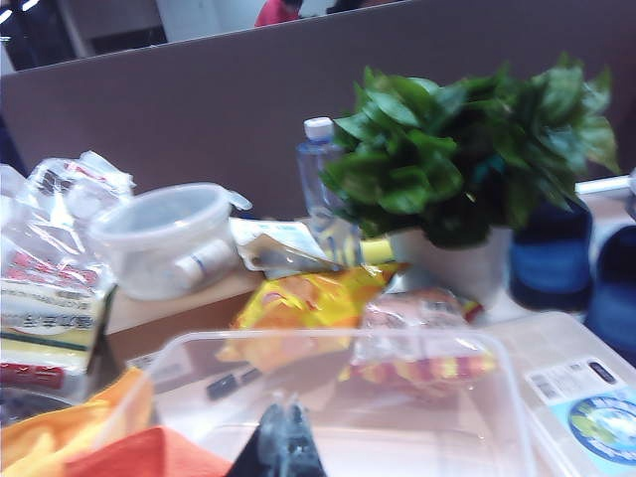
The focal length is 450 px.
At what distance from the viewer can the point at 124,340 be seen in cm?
46.8

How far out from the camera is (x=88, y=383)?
0.465 meters

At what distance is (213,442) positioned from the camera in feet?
1.383

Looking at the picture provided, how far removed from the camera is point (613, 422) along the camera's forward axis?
13.20 inches

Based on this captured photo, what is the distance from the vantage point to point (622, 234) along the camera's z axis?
505 millimetres

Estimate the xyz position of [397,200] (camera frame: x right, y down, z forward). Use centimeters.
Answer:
(6.5, -3.2, 39.9)

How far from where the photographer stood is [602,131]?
1.310 feet

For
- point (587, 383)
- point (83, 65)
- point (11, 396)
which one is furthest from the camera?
point (83, 65)

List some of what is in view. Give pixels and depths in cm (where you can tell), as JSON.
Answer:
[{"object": "potted green plant", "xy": [467, 164], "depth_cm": 39.4}, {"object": "transparent plastic box", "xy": [338, 407]}]

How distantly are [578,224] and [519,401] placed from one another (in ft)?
1.075

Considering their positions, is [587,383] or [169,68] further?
[169,68]

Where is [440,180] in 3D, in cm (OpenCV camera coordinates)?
(9.7, -4.7, 37.7)

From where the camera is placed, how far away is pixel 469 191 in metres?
0.397

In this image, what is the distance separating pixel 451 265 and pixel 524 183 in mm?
120

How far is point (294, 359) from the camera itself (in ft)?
1.331

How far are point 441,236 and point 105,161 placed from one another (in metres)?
0.481

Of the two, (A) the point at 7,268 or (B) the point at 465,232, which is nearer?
(B) the point at 465,232

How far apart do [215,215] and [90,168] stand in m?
0.238
